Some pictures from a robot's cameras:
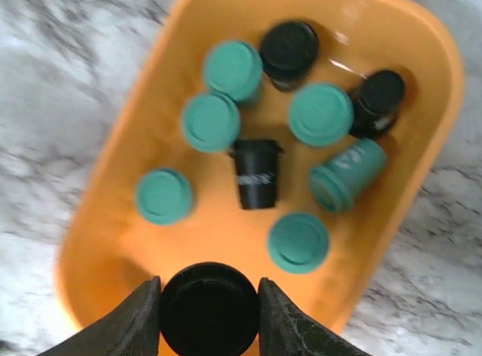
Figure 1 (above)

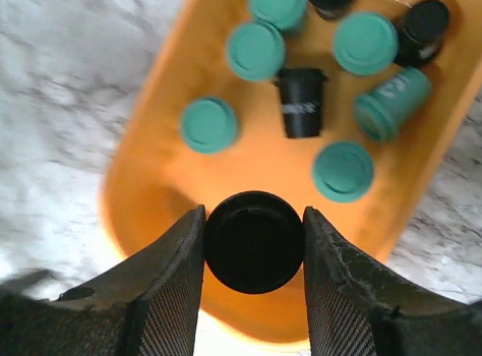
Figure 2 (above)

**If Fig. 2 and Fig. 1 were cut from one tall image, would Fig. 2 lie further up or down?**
down

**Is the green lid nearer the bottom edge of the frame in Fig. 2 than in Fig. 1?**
no

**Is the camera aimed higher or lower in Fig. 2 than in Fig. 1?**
lower

